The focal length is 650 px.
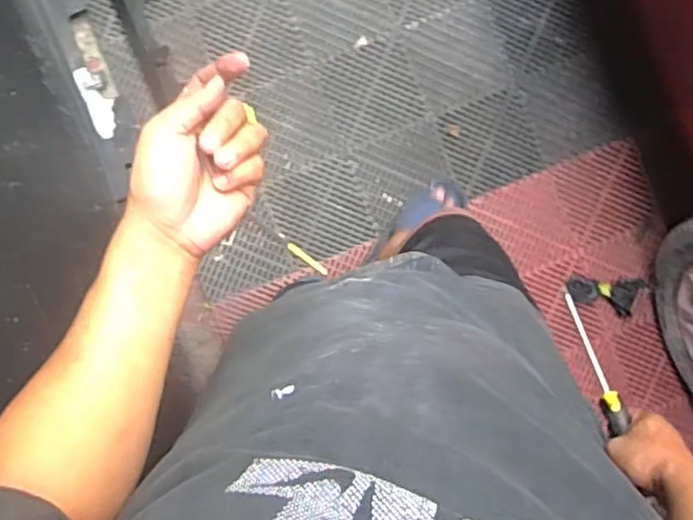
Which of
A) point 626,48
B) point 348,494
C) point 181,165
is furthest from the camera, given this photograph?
point 626,48

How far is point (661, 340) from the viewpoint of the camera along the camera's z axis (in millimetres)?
1564

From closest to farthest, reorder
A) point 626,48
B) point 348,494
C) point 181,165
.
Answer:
1. point 348,494
2. point 181,165
3. point 626,48

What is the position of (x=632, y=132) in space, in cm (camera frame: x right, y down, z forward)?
(63.0, -28.2, 147.8)

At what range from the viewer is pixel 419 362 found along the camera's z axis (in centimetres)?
40.9

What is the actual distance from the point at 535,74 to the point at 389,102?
33.5 centimetres

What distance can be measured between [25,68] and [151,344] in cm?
93.5

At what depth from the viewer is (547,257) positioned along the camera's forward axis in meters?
1.530

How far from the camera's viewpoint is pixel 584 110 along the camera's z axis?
1506 mm

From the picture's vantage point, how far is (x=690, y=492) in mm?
622

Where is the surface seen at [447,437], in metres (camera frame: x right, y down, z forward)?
(0.055, 0.097, 0.360)

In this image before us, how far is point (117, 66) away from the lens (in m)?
1.413

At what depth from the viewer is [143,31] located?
1384 mm

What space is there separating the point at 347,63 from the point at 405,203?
336 millimetres

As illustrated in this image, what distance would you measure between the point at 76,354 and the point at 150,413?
0.071 m

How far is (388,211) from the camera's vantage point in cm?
146.7

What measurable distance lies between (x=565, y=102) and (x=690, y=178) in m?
0.325

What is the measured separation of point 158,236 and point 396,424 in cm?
22.0

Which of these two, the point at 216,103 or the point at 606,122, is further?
the point at 606,122

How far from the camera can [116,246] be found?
1.504ft

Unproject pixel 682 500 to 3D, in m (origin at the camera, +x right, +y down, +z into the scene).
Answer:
(0.311, 0.223, 0.623)

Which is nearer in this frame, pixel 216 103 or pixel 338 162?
pixel 216 103

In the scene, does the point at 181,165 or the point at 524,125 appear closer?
the point at 181,165
